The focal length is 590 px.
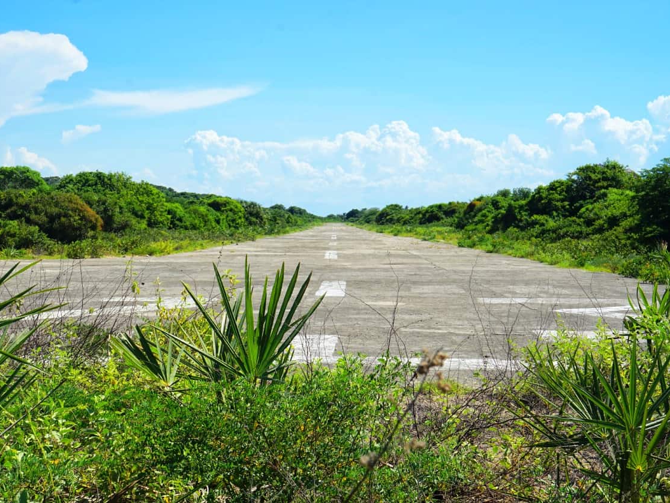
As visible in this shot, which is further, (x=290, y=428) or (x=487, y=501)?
(x=487, y=501)

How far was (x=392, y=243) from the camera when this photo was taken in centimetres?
3666

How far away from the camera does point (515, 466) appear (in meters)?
2.83

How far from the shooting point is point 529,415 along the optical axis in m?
3.14

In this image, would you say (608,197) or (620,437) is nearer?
(620,437)

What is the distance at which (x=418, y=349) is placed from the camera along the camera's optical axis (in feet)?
20.8

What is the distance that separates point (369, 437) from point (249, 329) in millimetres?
666

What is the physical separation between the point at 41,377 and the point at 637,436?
269 cm

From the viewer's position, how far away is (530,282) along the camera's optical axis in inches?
550

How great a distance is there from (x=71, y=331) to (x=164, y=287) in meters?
7.95

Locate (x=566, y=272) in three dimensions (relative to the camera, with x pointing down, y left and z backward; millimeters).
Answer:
(595, -6421, -16945)

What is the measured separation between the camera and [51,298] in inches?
330

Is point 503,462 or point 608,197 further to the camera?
point 608,197

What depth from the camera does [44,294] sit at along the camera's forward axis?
7985 millimetres

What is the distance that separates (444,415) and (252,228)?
57087 mm

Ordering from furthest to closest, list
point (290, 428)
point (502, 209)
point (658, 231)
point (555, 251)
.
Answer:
point (502, 209) → point (555, 251) → point (658, 231) → point (290, 428)

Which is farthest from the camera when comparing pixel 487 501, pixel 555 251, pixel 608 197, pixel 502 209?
pixel 502 209

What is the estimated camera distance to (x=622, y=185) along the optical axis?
35610 mm

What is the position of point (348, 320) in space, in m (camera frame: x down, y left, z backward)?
(0.97, -0.18, -8.39)

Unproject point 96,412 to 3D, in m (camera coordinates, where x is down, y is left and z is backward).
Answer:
(0.72, 1.08, -2.59)

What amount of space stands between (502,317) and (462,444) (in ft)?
20.0

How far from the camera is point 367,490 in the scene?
2.10 metres

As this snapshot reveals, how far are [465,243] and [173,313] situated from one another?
30658 millimetres
